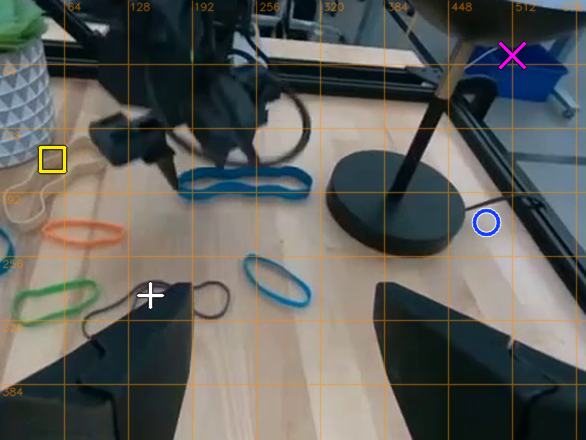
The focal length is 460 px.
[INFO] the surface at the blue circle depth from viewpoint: 56cm
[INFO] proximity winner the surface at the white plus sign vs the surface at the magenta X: the surface at the white plus sign
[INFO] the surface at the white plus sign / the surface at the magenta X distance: 294cm
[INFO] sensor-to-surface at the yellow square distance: 48cm
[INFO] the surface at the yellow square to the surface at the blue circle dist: 50cm
